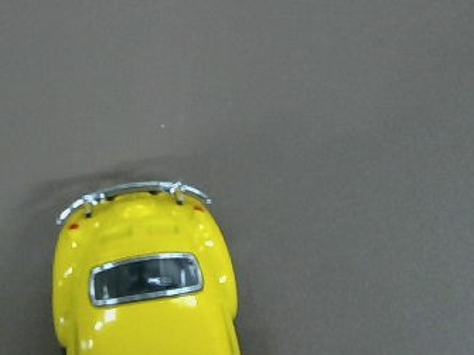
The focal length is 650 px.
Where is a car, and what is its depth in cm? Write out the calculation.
Location: (145, 289)
Edge pixels: (54, 319), (236, 301)
Size in pixels = √((236 − 54)² + (319 − 301)²) = 183 px
True size ≈ 4.4 cm
Depth = focal length × true size ÷ size in pixels = 650 × 4.4 ÷ 183 = 15.6 cm
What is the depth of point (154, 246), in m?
0.158
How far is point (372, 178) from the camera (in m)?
0.196
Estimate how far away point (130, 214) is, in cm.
16.7
